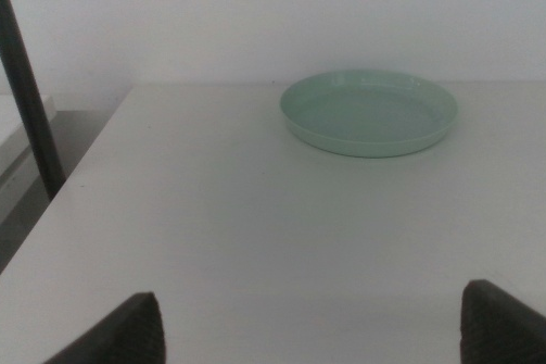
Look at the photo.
- If each half of the frame held a separate inventory, which half's inventory, right or left, would be missing the green bowl located at column 362, row 113?
- left
- Is the claim 'the green bowl located at column 362, row 113 is not on the right side of the photo' correct?
- no
